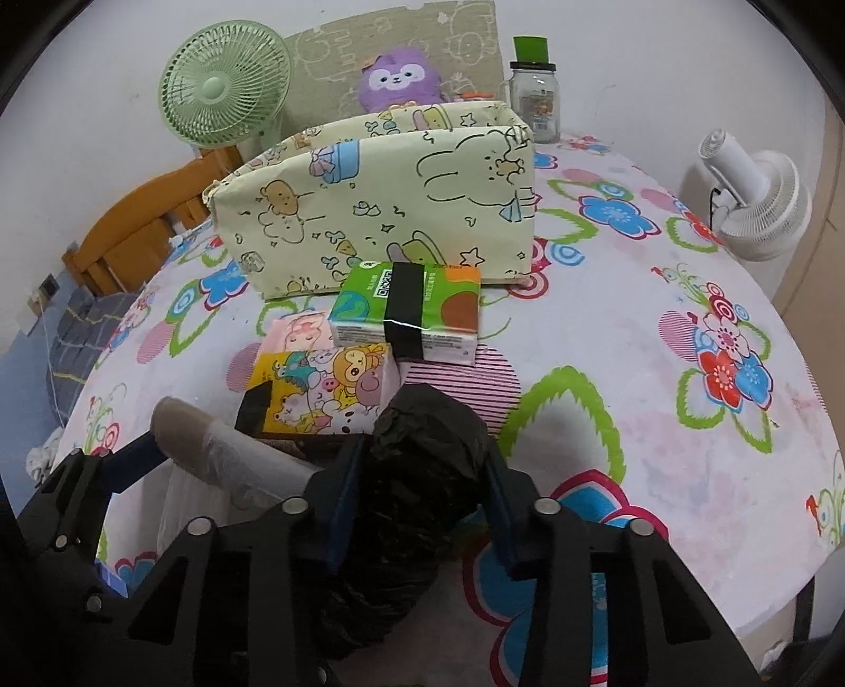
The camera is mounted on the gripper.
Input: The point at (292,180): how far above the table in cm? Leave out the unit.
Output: 9.0
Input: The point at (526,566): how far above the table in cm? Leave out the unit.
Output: 4.9
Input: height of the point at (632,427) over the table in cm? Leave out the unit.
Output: 0.0
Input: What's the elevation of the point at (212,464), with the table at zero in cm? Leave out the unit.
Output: 3.3
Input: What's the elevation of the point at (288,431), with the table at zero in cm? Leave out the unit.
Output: 2.2
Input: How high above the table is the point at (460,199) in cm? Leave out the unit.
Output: 6.4
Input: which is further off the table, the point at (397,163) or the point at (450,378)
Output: point at (397,163)
